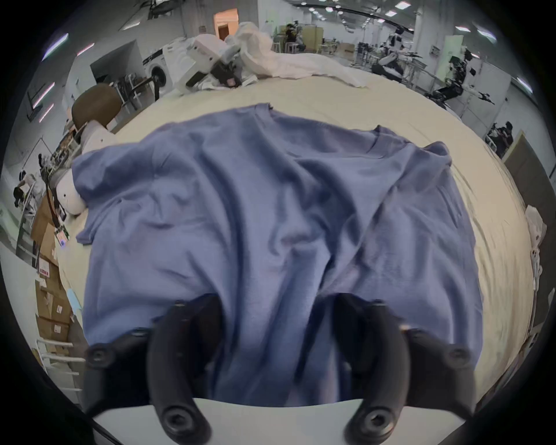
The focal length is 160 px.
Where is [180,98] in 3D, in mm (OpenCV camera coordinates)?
(-294, -375, 339)

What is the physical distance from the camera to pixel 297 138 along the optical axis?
20.7cm

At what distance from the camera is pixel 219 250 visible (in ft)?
0.474

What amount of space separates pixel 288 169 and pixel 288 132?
83 mm

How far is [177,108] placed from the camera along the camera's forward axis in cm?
29.4

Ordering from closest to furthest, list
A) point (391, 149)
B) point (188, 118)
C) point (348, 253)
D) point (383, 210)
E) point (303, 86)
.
point (348, 253), point (383, 210), point (391, 149), point (188, 118), point (303, 86)

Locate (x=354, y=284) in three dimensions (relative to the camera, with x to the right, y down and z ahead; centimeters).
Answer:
(7.1, 5.7, 13.5)

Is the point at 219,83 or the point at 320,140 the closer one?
the point at 320,140

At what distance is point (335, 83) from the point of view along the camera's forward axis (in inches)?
12.39

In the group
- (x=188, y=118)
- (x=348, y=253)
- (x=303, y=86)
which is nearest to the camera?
(x=348, y=253)

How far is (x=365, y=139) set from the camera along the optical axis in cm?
19.7

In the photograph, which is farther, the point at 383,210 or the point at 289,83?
the point at 289,83

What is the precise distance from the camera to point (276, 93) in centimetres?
26.6

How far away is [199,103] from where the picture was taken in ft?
0.920

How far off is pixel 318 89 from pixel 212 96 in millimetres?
249

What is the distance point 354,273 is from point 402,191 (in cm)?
13.3

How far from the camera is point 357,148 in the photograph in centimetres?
19.8

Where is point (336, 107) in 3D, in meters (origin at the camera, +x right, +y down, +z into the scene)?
(0.102, -0.203, 0.230)

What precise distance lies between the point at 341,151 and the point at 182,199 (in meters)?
0.205

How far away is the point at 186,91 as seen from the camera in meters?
0.344

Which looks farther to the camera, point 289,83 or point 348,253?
point 289,83

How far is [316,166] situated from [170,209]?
0.170 metres

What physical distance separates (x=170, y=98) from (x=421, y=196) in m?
0.711
